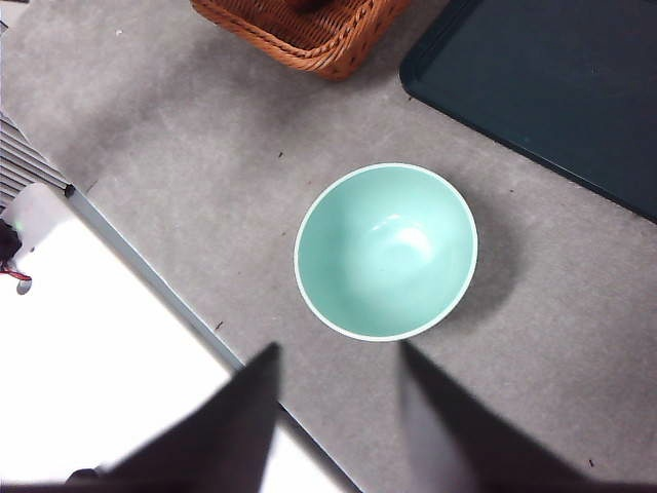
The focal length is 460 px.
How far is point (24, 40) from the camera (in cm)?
60.9
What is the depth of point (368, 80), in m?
0.410
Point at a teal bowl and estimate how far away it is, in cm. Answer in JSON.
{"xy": [386, 243], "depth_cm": 35.0}
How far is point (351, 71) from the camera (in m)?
0.412
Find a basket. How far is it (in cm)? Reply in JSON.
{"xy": [347, 38], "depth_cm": 35.1}
